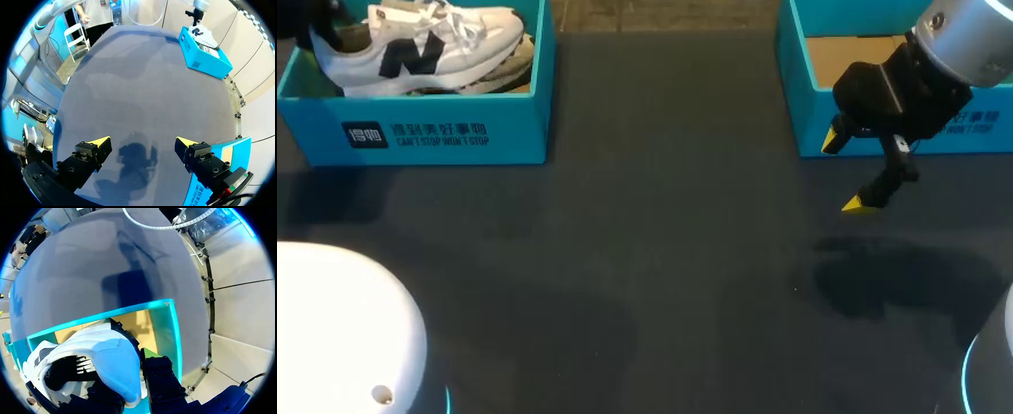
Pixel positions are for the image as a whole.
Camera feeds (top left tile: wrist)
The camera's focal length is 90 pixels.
the shoebox at pixel <204, 58> depth estimate (inches) ... 13.3
depth at the surface at <206, 68> (inches) ... 15.6
farthest of the surface at <124, 44> and the surface at <86, 85> ... surface at <124, 44>
depth at the surface at <124, 78> (inches) ... 14.8
the surface at <209, 136> camera range (inches) ... 11.9
depth at the surface at <93, 59> (inches) ... 16.6
the surface at <173, 63> observed depth (inches) ... 17.0
straight-line distance the shoebox at pixel <204, 58> to the surface at <124, 78> (inches) ... 16.3
